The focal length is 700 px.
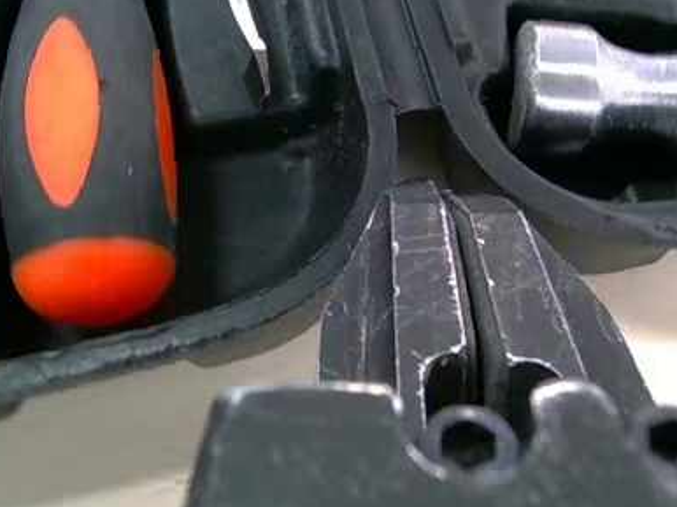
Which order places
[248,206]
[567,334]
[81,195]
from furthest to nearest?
[248,206] > [81,195] > [567,334]

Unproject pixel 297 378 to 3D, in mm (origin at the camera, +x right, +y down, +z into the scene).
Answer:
(-7, 21, 123)

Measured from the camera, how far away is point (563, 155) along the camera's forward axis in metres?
0.122

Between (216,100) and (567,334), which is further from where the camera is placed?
(216,100)

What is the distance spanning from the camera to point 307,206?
12.8cm

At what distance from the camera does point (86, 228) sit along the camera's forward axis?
108 mm

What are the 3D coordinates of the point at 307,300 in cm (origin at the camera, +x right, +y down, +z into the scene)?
(-0.4, 0.7, 10.3)

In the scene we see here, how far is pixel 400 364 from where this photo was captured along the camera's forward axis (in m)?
0.064

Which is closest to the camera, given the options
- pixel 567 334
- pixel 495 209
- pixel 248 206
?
pixel 567 334

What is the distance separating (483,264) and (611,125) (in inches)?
2.27

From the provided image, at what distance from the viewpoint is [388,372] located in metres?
0.065

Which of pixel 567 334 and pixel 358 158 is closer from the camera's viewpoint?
pixel 567 334

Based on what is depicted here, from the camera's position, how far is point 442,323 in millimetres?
68

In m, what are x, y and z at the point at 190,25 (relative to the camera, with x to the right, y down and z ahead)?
(-0.029, -0.044, 0.132)

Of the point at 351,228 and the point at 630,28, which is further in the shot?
the point at 630,28

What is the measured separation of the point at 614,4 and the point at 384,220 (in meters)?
0.075

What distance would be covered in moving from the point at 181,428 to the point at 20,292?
0.034 m

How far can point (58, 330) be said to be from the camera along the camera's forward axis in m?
0.120

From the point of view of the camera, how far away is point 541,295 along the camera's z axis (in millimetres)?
71

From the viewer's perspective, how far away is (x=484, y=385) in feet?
0.219

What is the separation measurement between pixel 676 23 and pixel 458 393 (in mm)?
99

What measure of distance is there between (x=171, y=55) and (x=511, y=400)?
0.314ft
